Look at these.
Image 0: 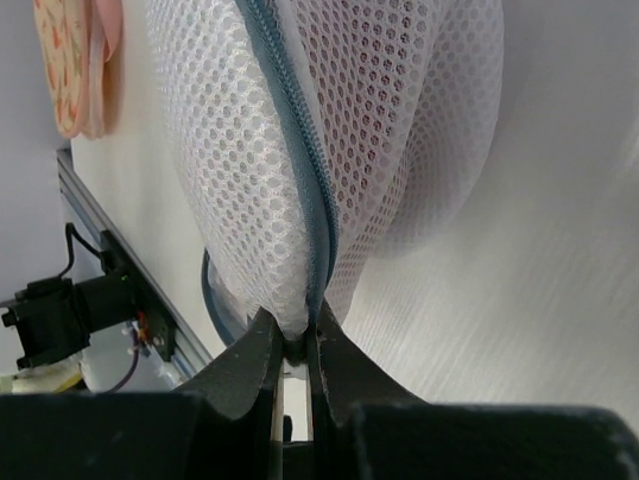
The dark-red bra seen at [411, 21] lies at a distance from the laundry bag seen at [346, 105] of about 3.3 cm.
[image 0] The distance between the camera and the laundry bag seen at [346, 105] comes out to 13.2 cm.
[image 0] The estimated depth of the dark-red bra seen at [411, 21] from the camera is 13.6 cm.
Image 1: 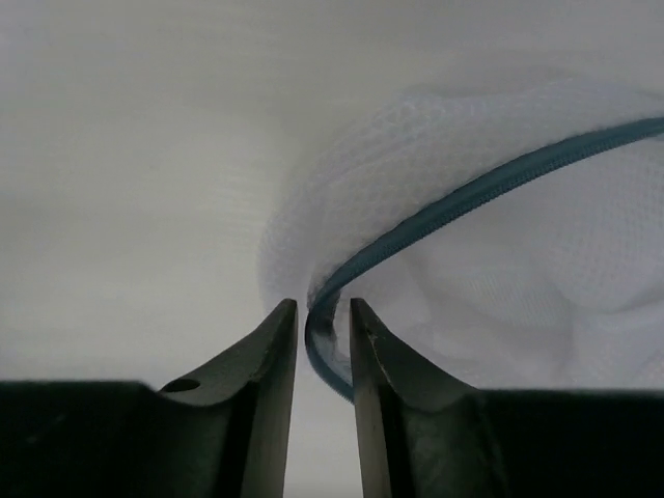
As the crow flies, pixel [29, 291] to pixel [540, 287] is 25.2 cm.
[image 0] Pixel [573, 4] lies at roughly 14.8 cm from the camera.
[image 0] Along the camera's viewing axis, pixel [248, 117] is 10.4 cm out.
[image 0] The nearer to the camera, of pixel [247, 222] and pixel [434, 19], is pixel [247, 222].
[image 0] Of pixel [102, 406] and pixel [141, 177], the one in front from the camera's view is pixel [102, 406].
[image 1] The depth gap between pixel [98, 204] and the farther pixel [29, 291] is 3.5 cm.
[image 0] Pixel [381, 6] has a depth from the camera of 13.3 cm.
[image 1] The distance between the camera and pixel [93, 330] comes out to 22.7 cm.
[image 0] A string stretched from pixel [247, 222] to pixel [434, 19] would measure 8.6 cm.
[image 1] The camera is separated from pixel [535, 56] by 13.1 cm.
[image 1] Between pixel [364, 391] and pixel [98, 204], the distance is 14.3 cm.
